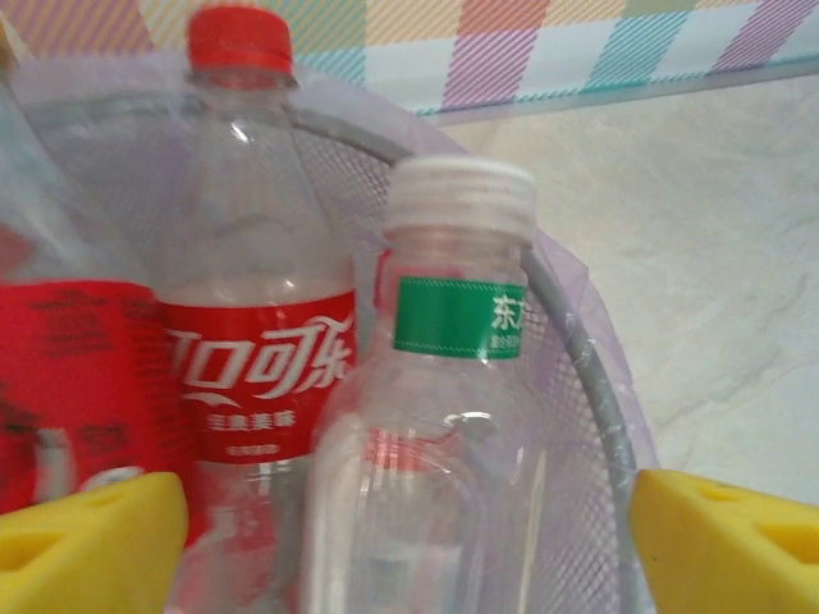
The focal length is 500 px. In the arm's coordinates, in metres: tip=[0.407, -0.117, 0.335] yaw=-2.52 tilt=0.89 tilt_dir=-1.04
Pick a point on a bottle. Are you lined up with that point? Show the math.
Bottle: pixel (425, 498)
Spot straight below the gripper: (390, 508)
Error right in the image ≈ 0.008 m
Error up in the image ≈ 0.003 m
Image right, in the arm's axes = (cos(yaw), sin(yaw)) = (cos(-2.52), sin(-2.52)) = (-0.813, -0.582)
Image up, in the arm's axes = (-sin(yaw), cos(yaw)) = (0.582, -0.813)
Move = error right × image right + error up × image up = 0.008 × (-0.813, -0.582) + 0.003 × (0.582, -0.813) = (-0.005, -0.007) m
Goal = tip + move = (0.407, -0.117) + (-0.005, -0.007) = (0.402, -0.124) m
Length of the move = √((-0.005)² + (-0.007)²) = 0.009 m
Lined up (within 0.02 m)? 0.009 < 0.02, so yes
